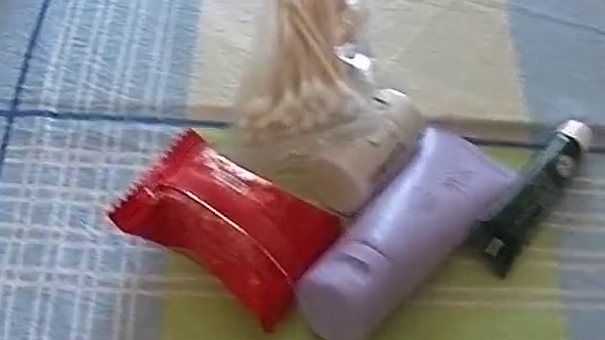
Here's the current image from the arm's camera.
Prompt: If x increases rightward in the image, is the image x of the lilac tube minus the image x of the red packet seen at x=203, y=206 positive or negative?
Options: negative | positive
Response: positive

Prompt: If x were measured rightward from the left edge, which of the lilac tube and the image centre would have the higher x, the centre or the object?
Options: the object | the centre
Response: the object

